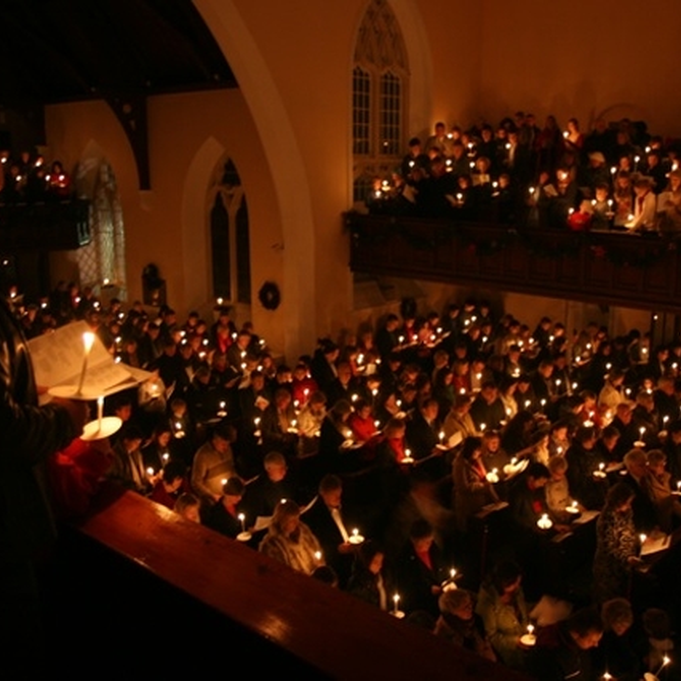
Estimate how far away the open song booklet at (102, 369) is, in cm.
240.6
